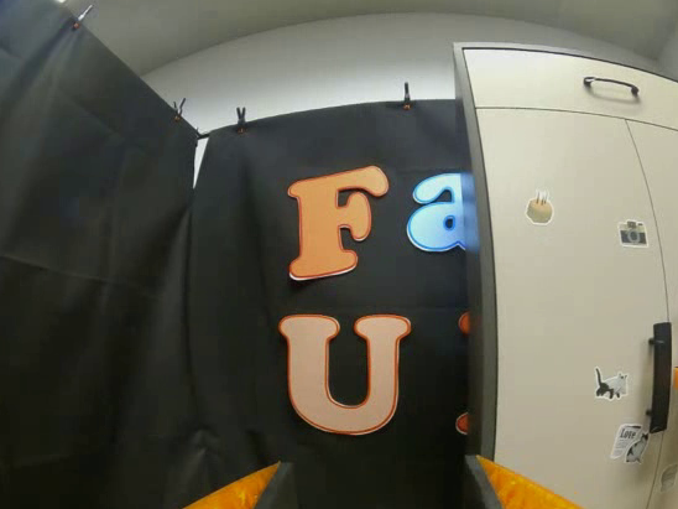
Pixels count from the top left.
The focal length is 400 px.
(1) I'd like the distance from the camera to the pale double-door shoe cabinet at (x=563, y=311).
(A) 78.1 cm
(B) 41.5 cm
Solution: (B)
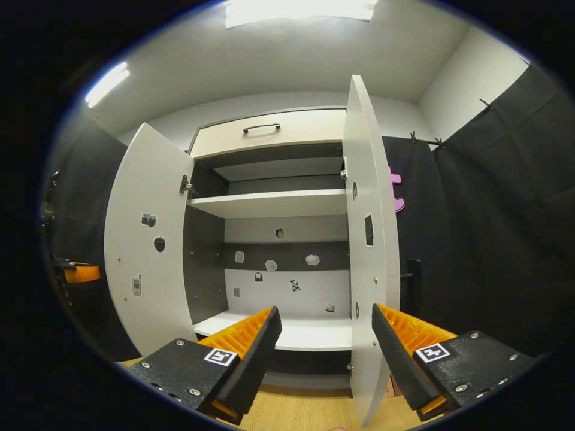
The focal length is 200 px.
(2) I'd like the distance from the camera to the spot at (x=341, y=216).
(A) 79.4 cm
(B) 56.2 cm
(C) 39.8 cm
Solution: (A)
